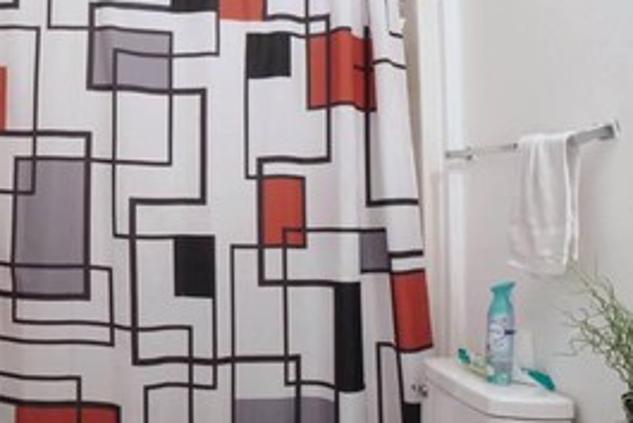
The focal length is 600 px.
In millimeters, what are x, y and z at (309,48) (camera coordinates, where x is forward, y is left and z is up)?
(1868, 43, 498)

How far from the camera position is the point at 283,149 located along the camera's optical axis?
1.83m

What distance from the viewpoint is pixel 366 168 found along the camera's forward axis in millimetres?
1925

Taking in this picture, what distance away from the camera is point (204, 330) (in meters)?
1.74

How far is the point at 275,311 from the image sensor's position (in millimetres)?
1811

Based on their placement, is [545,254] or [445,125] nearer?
[545,254]

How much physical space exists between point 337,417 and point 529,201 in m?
0.82

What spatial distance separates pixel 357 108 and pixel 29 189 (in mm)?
1012

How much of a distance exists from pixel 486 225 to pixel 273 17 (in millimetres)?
850

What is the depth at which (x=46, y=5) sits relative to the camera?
1620mm

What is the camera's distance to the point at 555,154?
147cm

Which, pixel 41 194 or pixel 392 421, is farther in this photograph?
pixel 392 421

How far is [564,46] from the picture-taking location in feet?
5.00

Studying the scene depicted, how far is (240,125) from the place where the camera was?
5.89 feet

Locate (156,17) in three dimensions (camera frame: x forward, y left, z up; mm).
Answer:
(1732, 489, 591)

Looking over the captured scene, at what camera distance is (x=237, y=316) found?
1.78 metres

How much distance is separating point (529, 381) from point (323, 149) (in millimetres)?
782

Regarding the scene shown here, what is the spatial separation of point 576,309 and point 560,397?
195 mm

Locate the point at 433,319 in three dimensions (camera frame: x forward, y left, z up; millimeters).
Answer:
(2004, -314, -322)

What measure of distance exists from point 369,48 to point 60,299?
3.96 feet

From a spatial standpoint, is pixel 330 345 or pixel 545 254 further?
pixel 330 345
